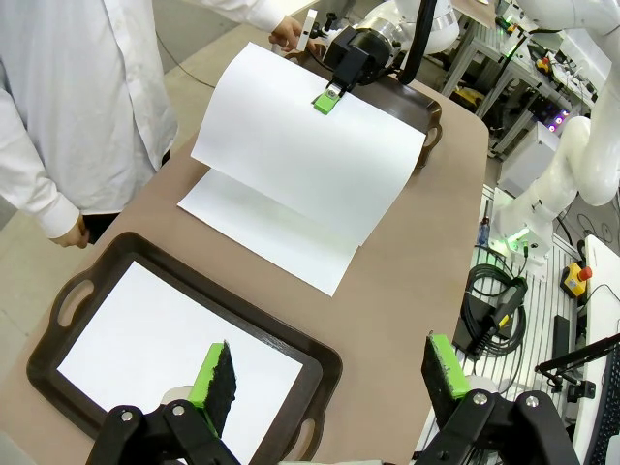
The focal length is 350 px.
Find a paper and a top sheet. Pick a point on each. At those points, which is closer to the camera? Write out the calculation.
Paper: at (265, 227), depth ≈ 58.0 cm
Top sheet: at (336, 167), depth ≈ 46.9 cm
Comparison: 46.9 < 58.0
Answer: top sheet
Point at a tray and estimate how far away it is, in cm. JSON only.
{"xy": [311, 392], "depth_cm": 46.6}
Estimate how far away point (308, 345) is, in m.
0.484
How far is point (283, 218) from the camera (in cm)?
59.7
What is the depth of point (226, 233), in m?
0.557
